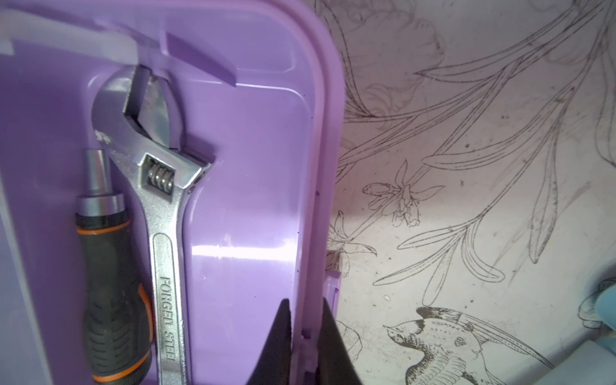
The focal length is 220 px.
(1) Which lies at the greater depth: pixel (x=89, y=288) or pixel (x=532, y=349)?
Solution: Pixel (x=532, y=349).
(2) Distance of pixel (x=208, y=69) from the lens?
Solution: 98 millimeters.
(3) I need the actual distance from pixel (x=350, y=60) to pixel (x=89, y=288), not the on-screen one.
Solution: 191 millimeters.
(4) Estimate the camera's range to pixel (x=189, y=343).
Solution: 155 millimeters.
